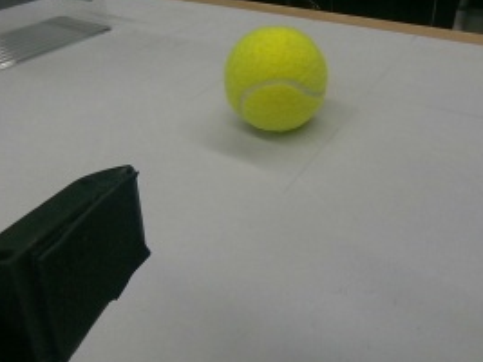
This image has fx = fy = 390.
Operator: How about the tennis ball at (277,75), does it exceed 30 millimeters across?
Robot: yes
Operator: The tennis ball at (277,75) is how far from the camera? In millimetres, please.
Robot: 224 millimeters
